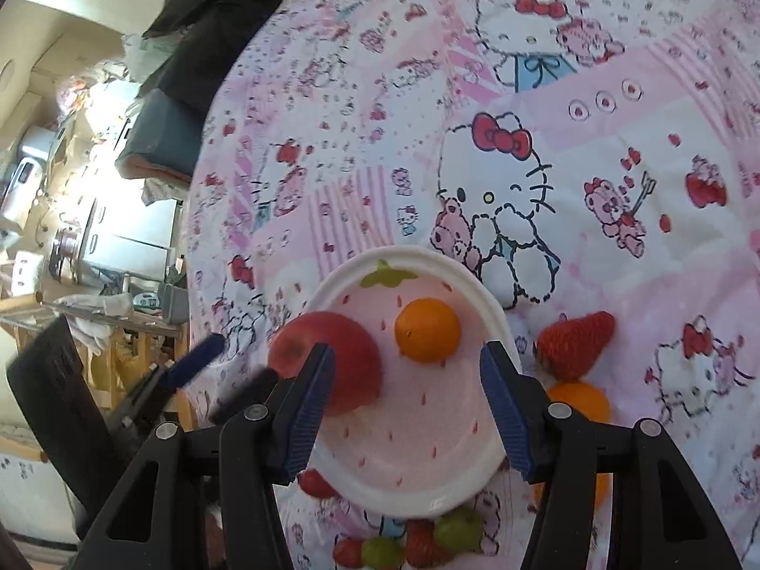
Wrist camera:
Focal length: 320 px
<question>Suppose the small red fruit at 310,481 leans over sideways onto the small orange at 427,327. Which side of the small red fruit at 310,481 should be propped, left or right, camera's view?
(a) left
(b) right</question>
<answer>b</answer>
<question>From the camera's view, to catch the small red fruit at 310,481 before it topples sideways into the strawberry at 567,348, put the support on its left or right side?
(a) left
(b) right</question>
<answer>b</answer>
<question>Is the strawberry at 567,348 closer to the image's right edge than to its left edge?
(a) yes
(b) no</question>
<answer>a</answer>
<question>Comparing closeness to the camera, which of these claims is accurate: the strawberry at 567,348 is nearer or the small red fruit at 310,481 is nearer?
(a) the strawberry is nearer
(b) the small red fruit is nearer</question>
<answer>a</answer>
